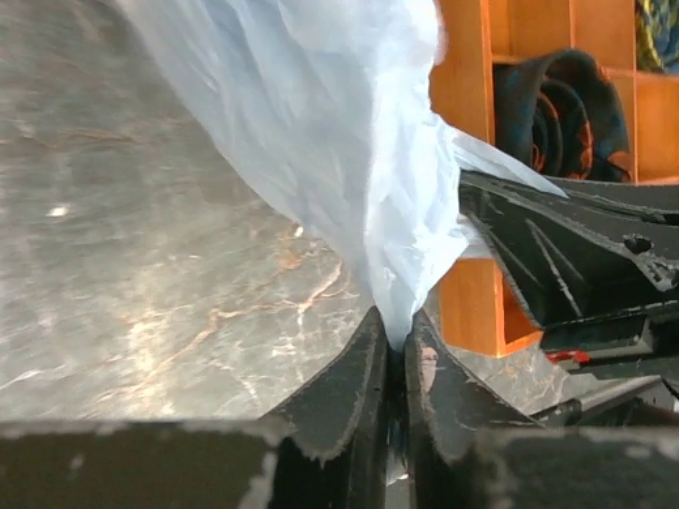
I want the depth gap: how far behind point (x=9, y=50) is point (x=464, y=97), in metres?

Measured from the camera, point (x=464, y=97) sits behind point (x=9, y=50) by 0.094 m.

Measure point (x=464, y=97) to point (x=9, y=50), straight line. Measure in metres.

distance from point (x=464, y=97) to point (x=9, y=50) is roughly 0.215 m

How far does the camera sit from point (x=238, y=373), in metres?

Point (x=238, y=373) is at a depth of 0.285 m.

Depth order question: does point (x=184, y=281) come after point (x=16, y=162) going away from the camera? Reply YES or NO.

YES

